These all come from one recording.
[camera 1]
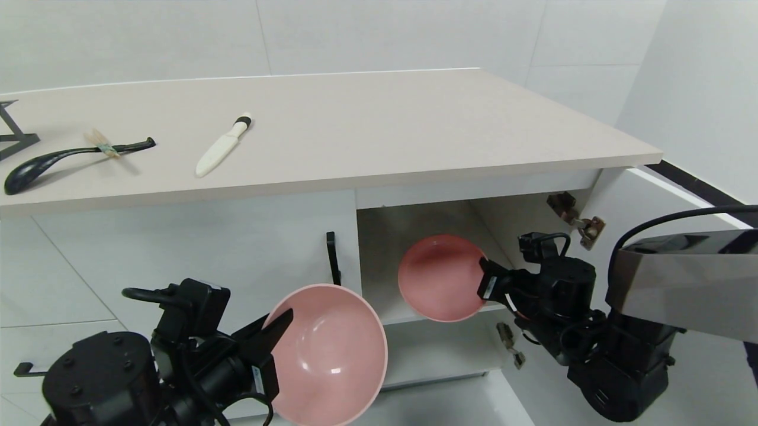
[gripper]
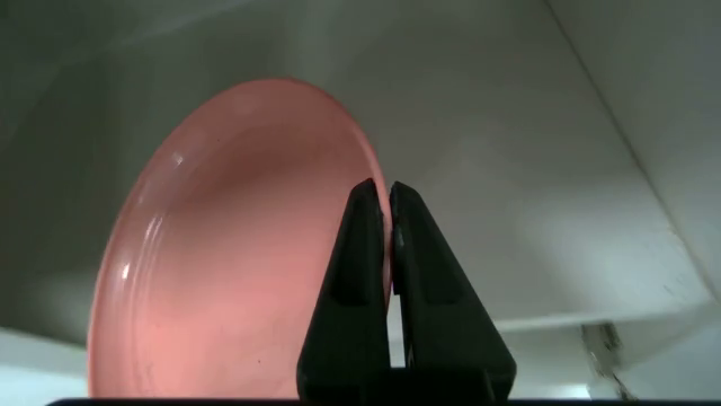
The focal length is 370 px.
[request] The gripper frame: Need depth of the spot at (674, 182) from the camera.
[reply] 182 mm
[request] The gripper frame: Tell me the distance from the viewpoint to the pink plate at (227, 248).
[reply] 166 mm
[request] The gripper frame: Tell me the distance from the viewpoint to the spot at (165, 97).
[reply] 423 mm
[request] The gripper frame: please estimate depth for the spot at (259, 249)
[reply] 158 mm
